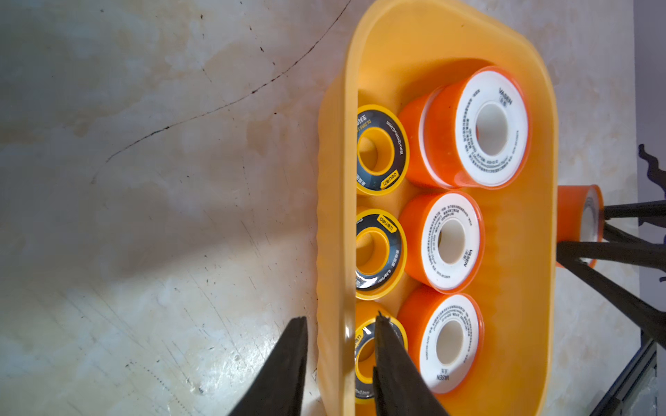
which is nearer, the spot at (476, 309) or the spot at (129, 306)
The spot at (129, 306).
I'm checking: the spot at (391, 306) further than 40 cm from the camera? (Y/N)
N.
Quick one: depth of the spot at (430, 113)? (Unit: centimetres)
15.3 cm.
